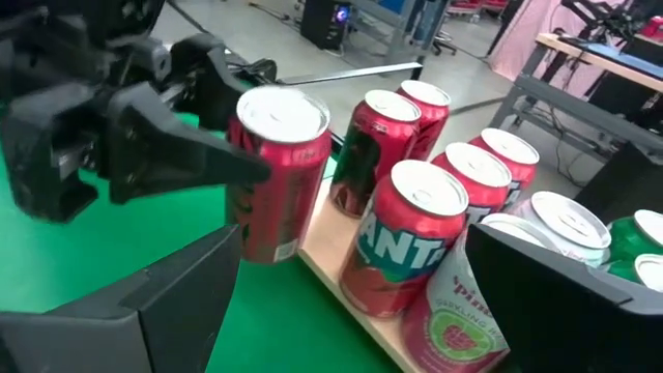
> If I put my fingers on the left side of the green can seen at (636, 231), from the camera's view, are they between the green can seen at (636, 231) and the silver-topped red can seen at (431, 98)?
yes
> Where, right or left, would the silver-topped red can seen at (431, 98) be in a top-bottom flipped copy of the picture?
right
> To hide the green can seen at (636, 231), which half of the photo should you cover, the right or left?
right
